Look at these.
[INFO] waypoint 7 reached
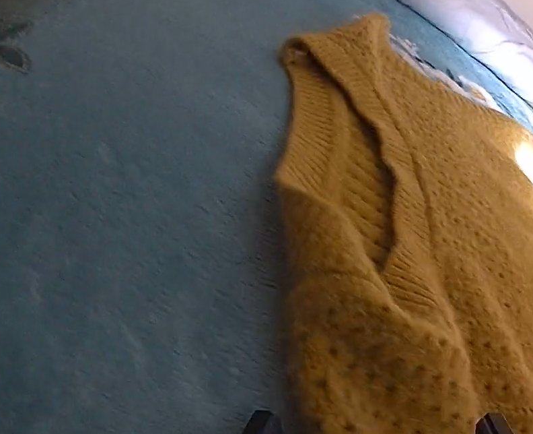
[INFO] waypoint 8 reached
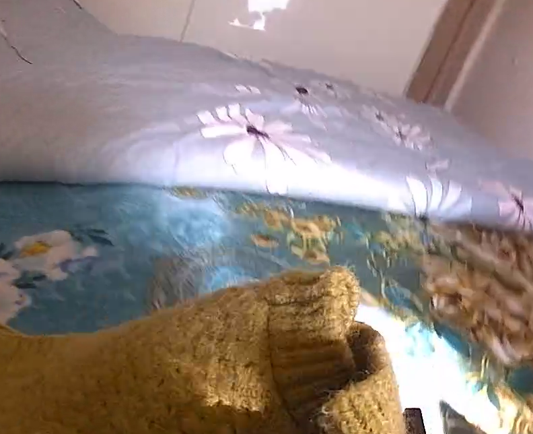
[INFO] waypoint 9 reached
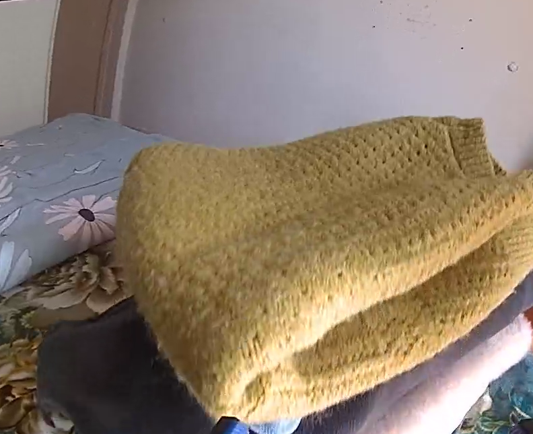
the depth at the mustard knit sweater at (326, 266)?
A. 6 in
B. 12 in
A
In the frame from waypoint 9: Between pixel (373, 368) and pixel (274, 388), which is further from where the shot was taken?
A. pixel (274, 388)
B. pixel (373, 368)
B
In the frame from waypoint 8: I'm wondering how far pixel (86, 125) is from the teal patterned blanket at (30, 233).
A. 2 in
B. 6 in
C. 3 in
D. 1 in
B
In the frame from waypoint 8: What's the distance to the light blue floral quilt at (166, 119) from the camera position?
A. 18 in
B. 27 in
A
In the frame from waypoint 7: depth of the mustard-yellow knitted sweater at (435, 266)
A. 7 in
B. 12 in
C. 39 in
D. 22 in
A
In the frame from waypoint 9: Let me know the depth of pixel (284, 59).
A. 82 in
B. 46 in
A
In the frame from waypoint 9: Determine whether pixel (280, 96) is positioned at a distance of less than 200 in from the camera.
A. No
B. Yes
B
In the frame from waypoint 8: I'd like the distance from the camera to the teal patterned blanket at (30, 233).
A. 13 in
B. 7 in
A
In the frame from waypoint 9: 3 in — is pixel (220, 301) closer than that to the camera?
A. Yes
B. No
B
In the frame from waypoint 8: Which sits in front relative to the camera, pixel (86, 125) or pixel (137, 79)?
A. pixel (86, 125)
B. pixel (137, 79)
A
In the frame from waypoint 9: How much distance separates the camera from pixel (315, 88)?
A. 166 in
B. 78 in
B
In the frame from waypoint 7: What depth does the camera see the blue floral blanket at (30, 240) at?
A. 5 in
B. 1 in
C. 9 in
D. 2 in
A
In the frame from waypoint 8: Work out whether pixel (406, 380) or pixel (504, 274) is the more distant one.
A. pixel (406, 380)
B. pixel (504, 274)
B
